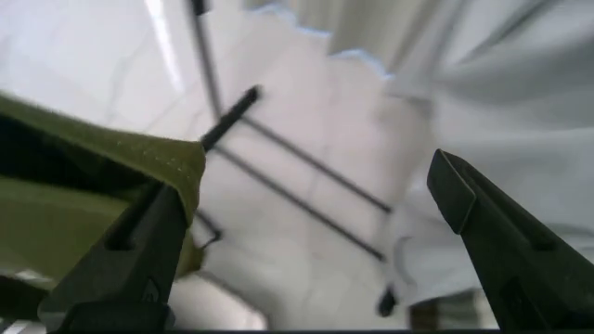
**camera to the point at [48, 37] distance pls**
Approximately 1091 millimeters

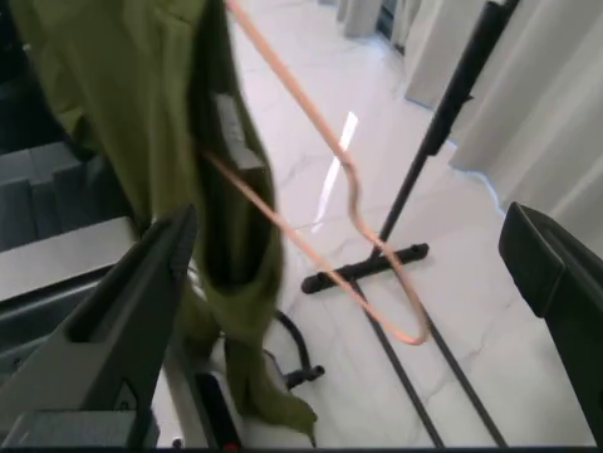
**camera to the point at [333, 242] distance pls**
Approximately 1207 millimeters

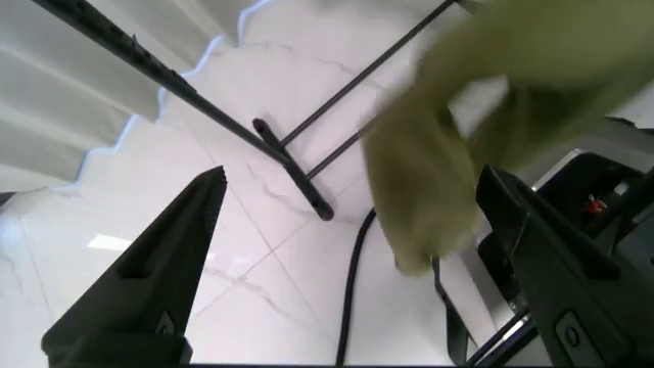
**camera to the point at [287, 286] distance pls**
Approximately 943 millimeters

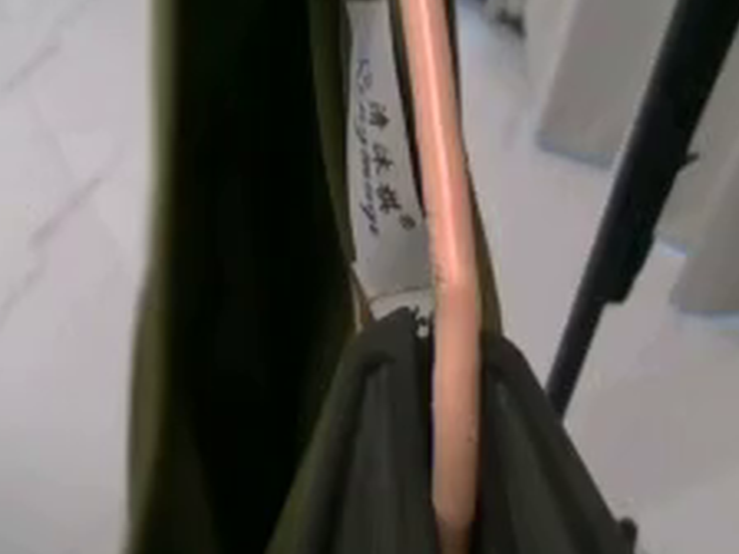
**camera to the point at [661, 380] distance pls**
Approximately 1450 millimeters

